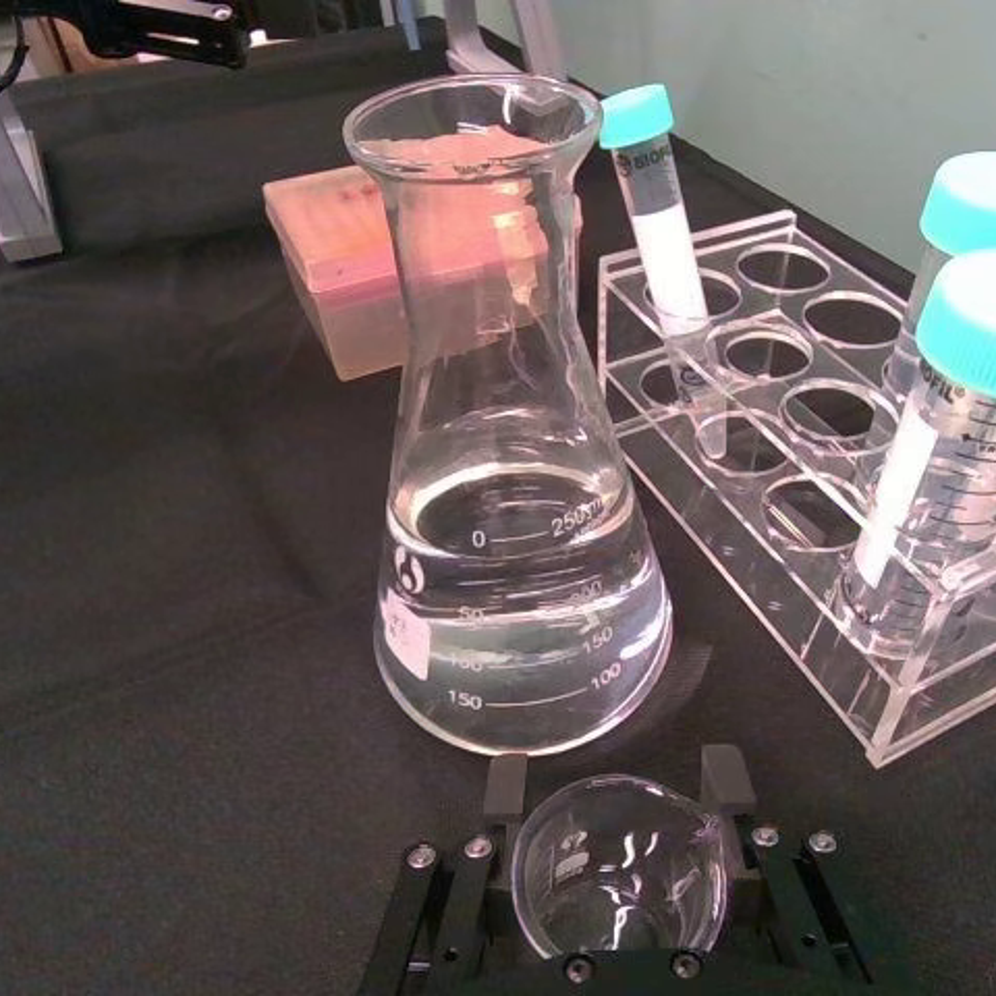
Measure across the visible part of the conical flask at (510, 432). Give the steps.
True size ≈ 15.8 cm
Opposite edges: (489, 71), (530, 755)
Size in pixels = √((530 − 489)² + (755 − 71)²) = 685 px
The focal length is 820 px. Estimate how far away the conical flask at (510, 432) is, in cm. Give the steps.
Distance = focal length × true size / size in pixels = 820 × 15.8 / 685 = 18.9 cm
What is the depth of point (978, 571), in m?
0.17
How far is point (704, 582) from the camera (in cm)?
26.1
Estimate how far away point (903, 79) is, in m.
0.68
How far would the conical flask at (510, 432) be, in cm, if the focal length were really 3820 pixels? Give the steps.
Distance = focal length × true size / size in pixels = 3820 × 15.8 / 685 = 88.1 cm
